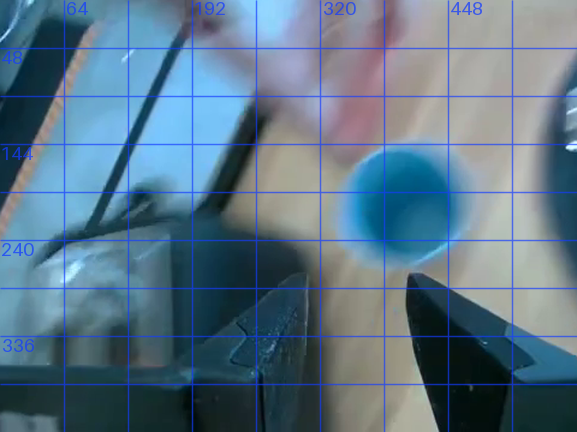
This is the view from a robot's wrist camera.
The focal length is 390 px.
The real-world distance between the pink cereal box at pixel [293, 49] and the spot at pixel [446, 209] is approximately 15.0 centimeters.
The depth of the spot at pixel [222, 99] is 44.0 centimeters.
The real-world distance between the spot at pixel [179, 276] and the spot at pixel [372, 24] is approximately 26.1 centimeters.
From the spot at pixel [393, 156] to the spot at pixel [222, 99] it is 25.1 centimeters.
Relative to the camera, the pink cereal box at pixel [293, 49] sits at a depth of 25.3 centimeters.
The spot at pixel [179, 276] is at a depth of 21.3 centimeters.
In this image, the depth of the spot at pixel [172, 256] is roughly 21.5 centimeters.
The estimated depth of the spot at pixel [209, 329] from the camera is 21.7 centimeters.
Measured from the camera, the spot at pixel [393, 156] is 25.3 centimeters away.
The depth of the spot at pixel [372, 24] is 32.7 centimeters.
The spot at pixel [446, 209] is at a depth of 26.7 centimeters.
